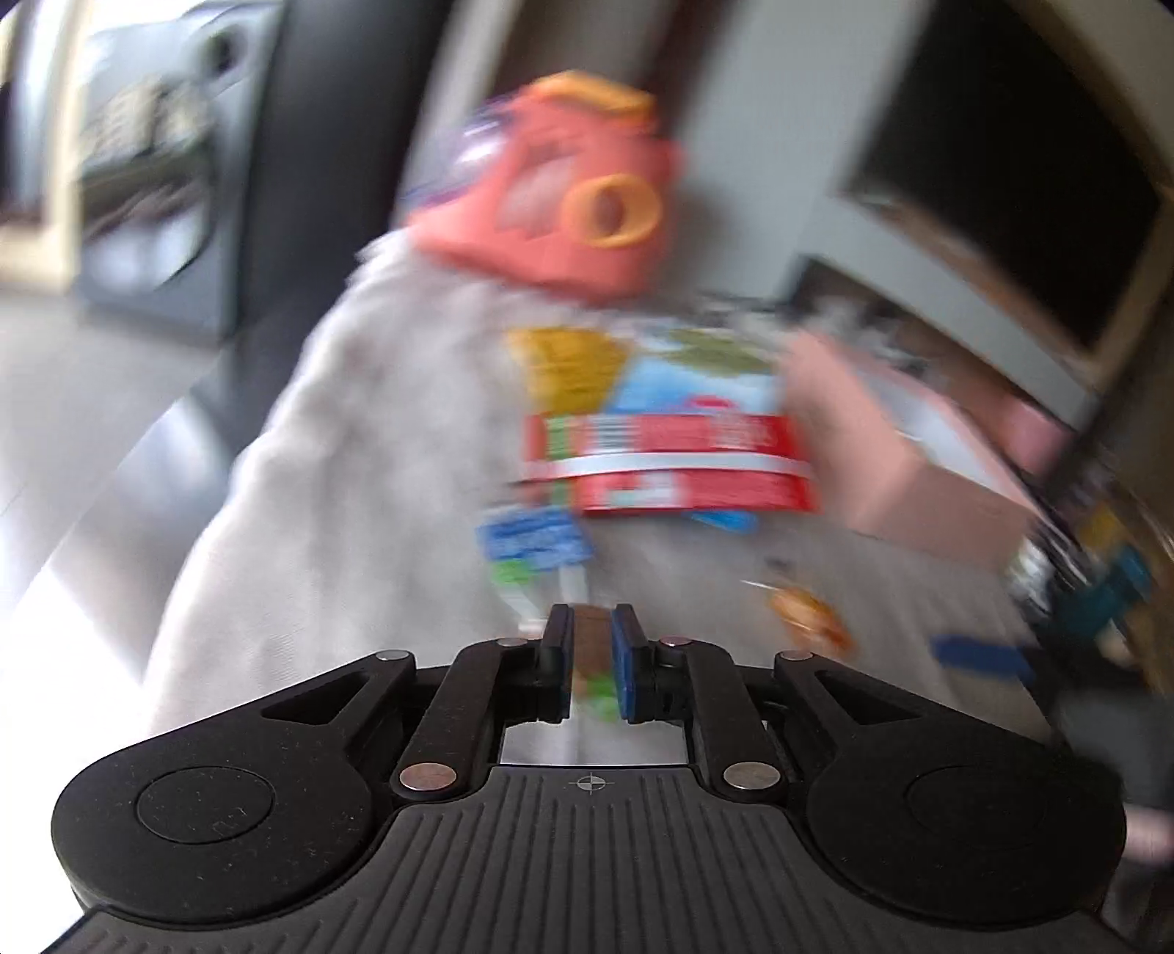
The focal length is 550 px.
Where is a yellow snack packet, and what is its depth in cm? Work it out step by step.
Location: (572, 369)
Endpoints: (524, 371), (620, 371)
Apparent span = 620 − 524 = 96 px
Physical span ≈ 5.9 cm
Depth = focal length × physical span ÷ apparent span = 550 × 5.9 ÷ 96 = 33.8 cm
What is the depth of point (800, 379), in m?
0.443
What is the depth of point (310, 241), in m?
1.005
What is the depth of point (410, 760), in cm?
6.3
